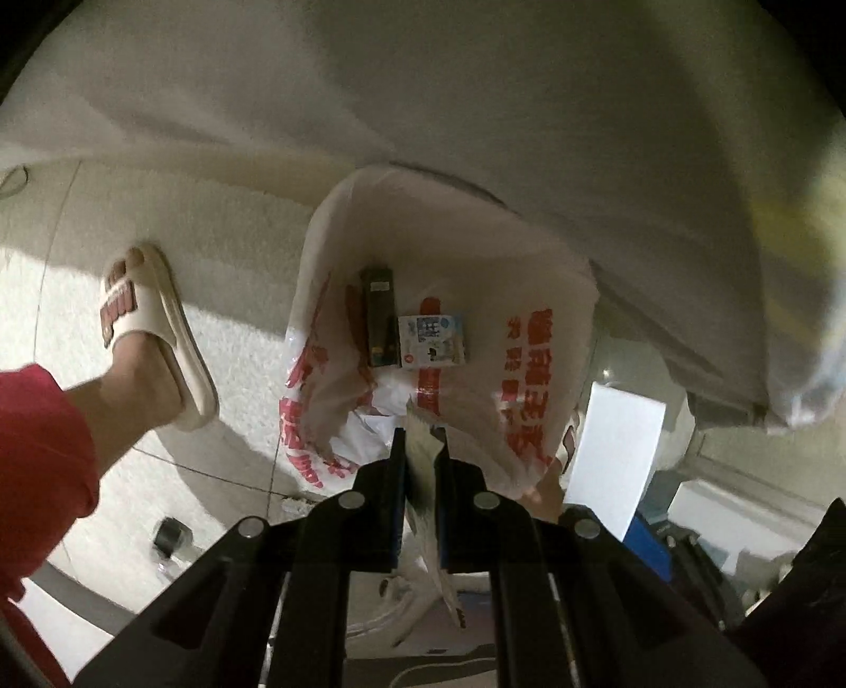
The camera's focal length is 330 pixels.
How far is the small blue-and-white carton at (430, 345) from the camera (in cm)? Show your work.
Real size ~ 6.0 cm
Edges: (429, 315), (432, 366)
Size in pixels = sqrt((432 - 429)**2 + (366 - 315)**2) = 51 px
Depth = focal length * real size / size in pixels = 330 * 6.0 / 51 = 38.8 cm
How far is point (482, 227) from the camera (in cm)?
24.3
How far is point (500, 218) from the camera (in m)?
0.22
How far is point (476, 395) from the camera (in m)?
0.37
